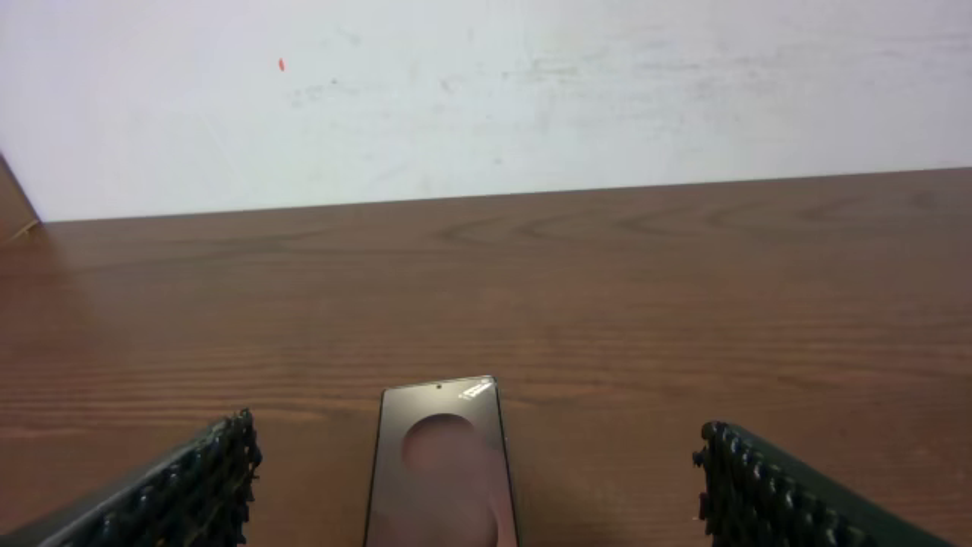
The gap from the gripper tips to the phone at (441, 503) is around 18.9 centimetres.
